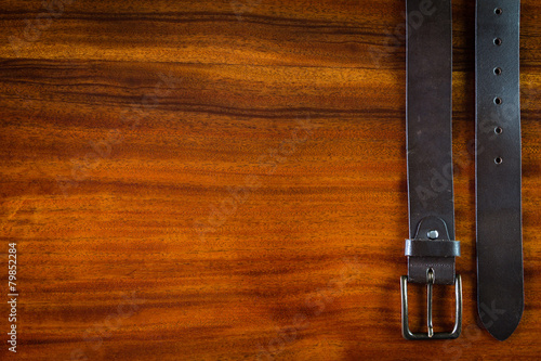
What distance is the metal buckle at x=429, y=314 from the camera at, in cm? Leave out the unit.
45.2
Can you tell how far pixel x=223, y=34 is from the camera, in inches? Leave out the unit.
17.9
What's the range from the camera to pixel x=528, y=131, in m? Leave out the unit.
0.469
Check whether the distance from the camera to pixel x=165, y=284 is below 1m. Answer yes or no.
Yes.
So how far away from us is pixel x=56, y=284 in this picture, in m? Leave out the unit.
0.438
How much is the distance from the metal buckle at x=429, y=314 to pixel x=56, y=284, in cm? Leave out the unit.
30.1
